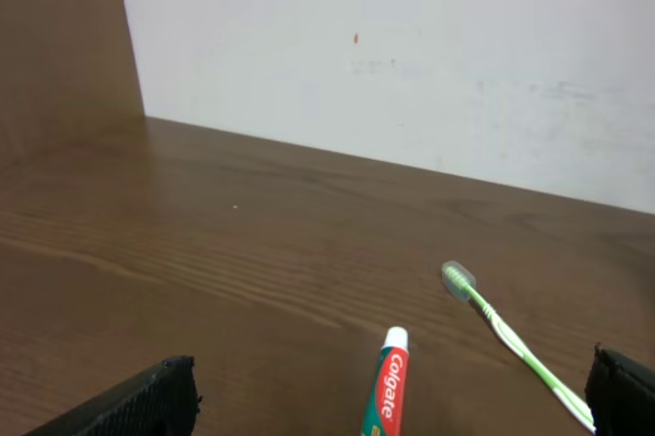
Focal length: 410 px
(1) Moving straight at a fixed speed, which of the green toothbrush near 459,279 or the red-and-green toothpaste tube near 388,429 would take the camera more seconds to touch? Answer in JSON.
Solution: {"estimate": "the green toothbrush"}
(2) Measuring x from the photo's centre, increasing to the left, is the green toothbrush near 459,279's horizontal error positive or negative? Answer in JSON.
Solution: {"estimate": "negative"}
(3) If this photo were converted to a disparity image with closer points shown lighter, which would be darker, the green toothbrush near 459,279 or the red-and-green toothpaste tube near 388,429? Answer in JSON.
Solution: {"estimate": "the green toothbrush"}
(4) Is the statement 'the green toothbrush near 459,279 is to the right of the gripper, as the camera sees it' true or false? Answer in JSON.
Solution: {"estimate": "true"}
